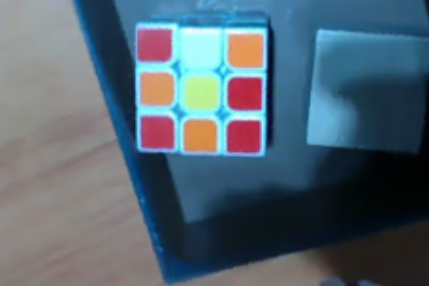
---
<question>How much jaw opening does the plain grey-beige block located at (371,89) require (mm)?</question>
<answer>49 millimetres</answer>
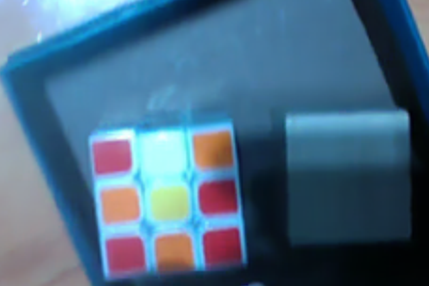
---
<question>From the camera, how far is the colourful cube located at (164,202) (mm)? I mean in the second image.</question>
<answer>322 millimetres</answer>
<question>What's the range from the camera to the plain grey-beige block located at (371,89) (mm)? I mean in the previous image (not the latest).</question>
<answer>358 millimetres</answer>
